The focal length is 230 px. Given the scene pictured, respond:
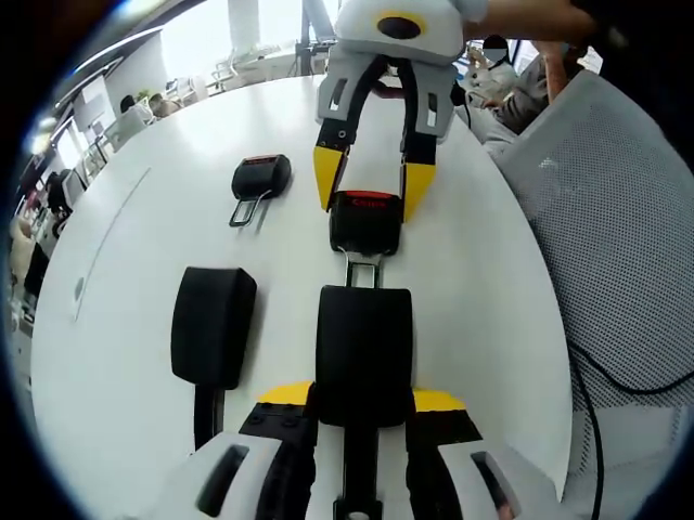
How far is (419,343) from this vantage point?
0.448ft

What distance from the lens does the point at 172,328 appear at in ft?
0.339

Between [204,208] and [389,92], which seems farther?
[204,208]

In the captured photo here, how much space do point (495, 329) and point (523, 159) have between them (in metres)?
0.237

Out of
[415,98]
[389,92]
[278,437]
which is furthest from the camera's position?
[389,92]

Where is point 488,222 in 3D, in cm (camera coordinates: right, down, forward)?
(12.4, -5.1, 18.8)

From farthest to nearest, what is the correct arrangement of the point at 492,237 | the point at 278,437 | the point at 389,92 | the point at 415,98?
the point at 492,237, the point at 389,92, the point at 415,98, the point at 278,437

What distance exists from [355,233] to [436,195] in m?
0.102

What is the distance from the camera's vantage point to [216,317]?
0.356 feet

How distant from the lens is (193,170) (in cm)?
21.4

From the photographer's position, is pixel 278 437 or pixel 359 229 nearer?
pixel 278 437

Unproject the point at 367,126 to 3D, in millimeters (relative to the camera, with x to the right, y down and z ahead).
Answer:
(13, -201, 259)

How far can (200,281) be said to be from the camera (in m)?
0.116

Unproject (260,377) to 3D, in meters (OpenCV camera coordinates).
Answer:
(-0.059, 0.061, 0.121)

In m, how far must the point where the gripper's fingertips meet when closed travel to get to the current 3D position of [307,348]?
0.041

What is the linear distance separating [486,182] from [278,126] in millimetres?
282

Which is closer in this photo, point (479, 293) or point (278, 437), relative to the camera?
point (278, 437)

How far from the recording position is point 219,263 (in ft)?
0.509

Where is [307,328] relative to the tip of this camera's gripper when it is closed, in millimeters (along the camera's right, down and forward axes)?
(-34, -26, 22)

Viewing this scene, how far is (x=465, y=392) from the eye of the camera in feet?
0.399

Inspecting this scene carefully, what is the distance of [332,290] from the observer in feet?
0.401

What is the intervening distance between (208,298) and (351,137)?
143 millimetres

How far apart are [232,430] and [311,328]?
0.087 meters

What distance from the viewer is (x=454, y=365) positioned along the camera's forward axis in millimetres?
130

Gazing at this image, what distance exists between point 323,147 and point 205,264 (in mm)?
128

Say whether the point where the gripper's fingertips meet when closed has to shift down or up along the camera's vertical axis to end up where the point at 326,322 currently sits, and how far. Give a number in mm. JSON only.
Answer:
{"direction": "up", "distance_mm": 35}

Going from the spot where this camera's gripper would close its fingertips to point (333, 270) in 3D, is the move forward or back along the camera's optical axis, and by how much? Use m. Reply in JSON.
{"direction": "forward", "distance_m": 0.042}
